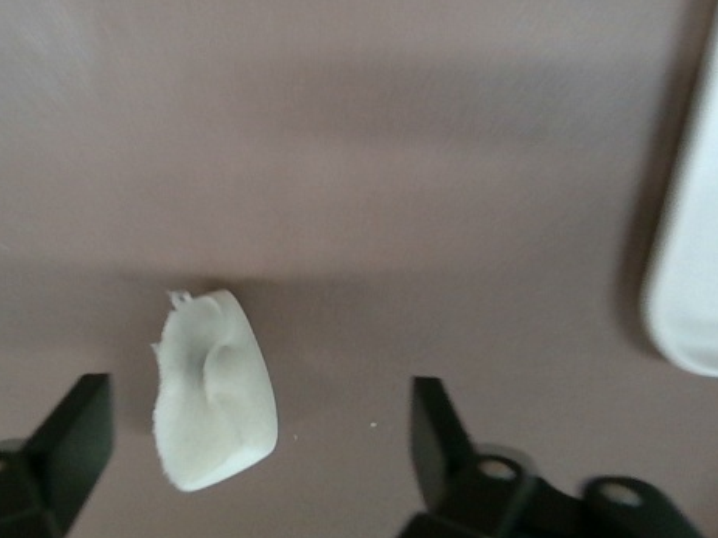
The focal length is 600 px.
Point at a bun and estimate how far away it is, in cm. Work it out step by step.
Pixel: (211, 391)
Endpoints: (204, 294), (220, 481)
Size in pixels = √((220 - 204)² + (481 - 294)²) = 188 px
Real size ≈ 6.7 cm
Distance from the camera = focal length · real size / size in pixels = 600 · 6.7 / 188 = 21.4 cm
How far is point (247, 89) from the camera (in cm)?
22.4
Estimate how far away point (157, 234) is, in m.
0.233
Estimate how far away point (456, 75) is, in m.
0.228
